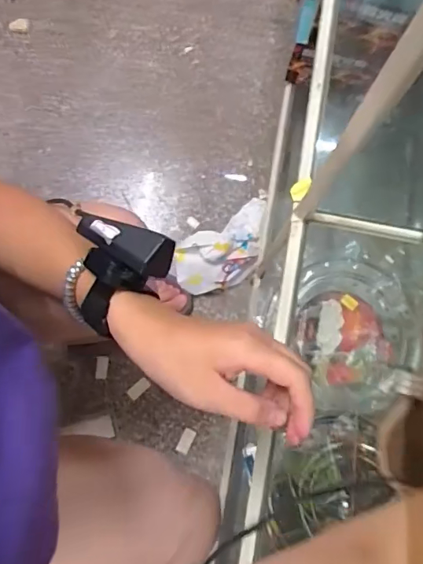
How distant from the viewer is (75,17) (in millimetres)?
977

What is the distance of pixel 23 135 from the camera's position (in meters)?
0.931

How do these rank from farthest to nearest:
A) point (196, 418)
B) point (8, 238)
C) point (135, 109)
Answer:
point (135, 109)
point (196, 418)
point (8, 238)

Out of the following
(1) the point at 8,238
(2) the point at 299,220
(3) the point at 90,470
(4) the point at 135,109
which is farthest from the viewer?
(4) the point at 135,109

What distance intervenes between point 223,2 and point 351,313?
0.740 metres

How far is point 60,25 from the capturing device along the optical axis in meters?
0.970

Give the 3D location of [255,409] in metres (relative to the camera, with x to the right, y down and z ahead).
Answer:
(0.027, 0.078, 0.290)

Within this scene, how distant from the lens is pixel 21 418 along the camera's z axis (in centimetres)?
30.2

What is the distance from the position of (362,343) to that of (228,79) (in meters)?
0.599

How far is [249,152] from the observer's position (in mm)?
920

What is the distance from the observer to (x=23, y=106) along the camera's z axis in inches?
37.22

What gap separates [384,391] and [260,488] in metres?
0.314

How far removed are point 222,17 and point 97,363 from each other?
0.767 meters

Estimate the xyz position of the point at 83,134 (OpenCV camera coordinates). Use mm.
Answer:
(-257, -298, 923)

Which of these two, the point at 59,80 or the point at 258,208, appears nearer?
the point at 258,208

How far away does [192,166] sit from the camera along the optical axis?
91.3 centimetres

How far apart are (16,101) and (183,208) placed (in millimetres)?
420

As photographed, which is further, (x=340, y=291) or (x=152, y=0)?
(x=152, y=0)

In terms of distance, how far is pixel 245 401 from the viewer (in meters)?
0.291

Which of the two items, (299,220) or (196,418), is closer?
(299,220)

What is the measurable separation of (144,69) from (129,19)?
12.7 cm

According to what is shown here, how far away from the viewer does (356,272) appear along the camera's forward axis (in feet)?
2.347

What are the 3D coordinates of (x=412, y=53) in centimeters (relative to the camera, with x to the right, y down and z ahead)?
(8.7, -9.9, 19.2)
